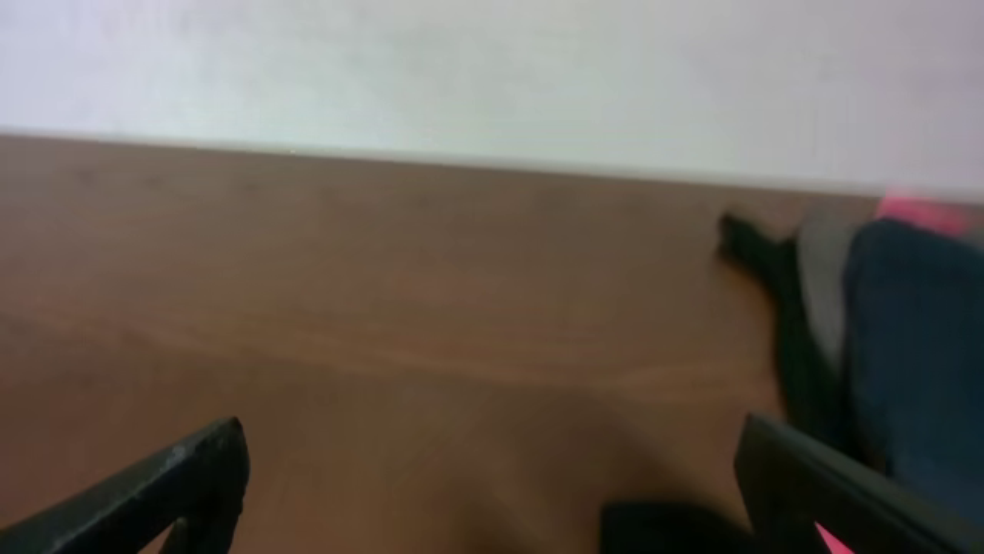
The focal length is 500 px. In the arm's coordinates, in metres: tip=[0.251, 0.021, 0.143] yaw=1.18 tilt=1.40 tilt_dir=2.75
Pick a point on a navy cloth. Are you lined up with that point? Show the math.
Navy cloth: at (914, 276)
Going straight down, the gripper lands: below the picture
Gap right in the picture ≈ 0.291 m
Gap up in the picture ≈ 0.223 m
Picture right, in the arm's axes = (cos(yaw), sin(yaw)) = (cos(1.18), sin(1.18)) = (0.381, 0.925)
Picture up, in the arm's axes = (-sin(yaw), cos(yaw)) = (-0.925, 0.381)
Move = gap right × picture right + gap up × picture up = 0.291 × (0.381, 0.925) + 0.223 × (-0.925, 0.381) = (-0.095, 0.354) m
New position = tip + move = (0.251, 0.021) + (-0.095, 0.354) = (0.156, 0.375) m
Length of the move = √((-0.095)² + 0.354²) = 0.367 m
Lined up (within 0.02 m)? 0.367 ≥ 0.02, so no
